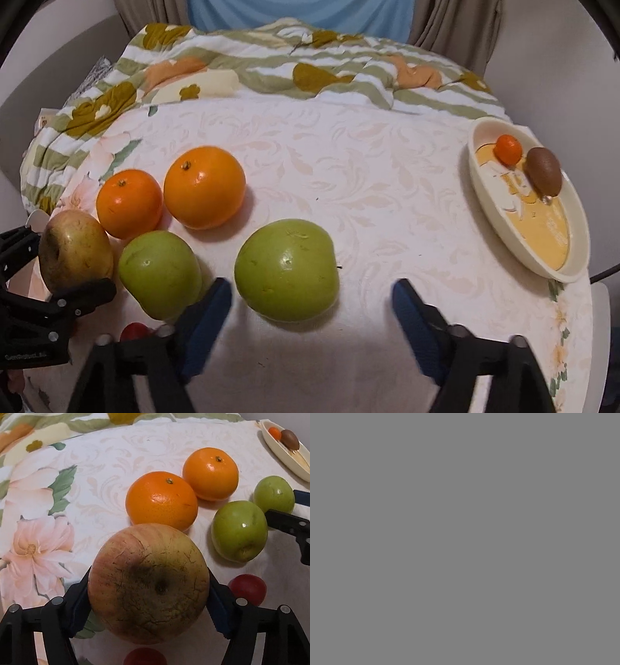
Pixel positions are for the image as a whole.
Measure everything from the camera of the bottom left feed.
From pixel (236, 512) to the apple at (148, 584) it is 8.7 centimeters.
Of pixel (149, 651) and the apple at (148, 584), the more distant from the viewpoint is pixel (149, 651).
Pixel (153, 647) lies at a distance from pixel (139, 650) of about 1.9 centimeters.
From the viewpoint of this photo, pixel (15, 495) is 14.4 centimeters away.
